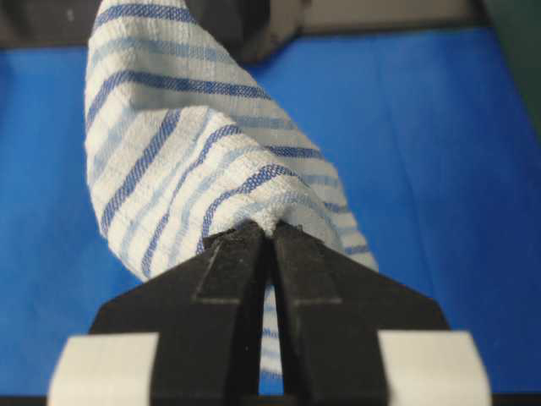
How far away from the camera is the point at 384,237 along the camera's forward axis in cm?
43.8

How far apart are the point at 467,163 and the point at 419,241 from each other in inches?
3.54

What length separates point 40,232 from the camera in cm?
44.5

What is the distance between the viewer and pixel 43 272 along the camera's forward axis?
431mm

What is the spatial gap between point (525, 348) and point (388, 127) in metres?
0.21

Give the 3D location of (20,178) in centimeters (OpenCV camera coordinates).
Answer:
(-21.1, -2.8, 47.0)

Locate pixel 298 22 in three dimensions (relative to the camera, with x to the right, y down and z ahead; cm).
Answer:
(3.0, -18.1, 52.9)

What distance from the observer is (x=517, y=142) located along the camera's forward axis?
19.12 inches

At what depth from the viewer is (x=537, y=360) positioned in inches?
15.77

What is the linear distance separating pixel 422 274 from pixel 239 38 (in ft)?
0.90

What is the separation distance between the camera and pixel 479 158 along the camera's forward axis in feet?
1.56

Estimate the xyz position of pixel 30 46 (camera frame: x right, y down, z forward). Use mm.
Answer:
(-231, -160, 536)

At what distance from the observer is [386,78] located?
0.51 meters

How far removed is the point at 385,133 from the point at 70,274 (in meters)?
0.29

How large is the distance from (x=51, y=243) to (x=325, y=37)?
31.2 centimetres

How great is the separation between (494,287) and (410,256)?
6.8 centimetres

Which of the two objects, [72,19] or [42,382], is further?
[72,19]

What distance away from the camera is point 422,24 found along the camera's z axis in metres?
0.54

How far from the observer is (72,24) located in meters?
0.55
